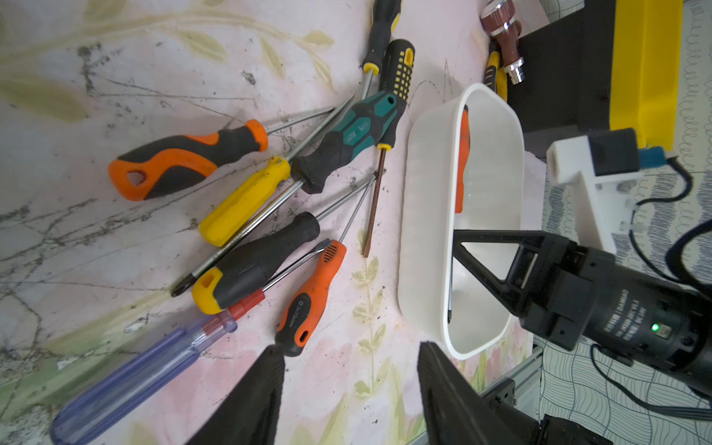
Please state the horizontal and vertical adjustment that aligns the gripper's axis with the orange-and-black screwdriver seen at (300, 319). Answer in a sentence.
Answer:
Go 3.6 cm to the left and 5.2 cm down.
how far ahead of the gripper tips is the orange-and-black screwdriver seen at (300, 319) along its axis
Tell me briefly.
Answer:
Looks like 6.5 cm.
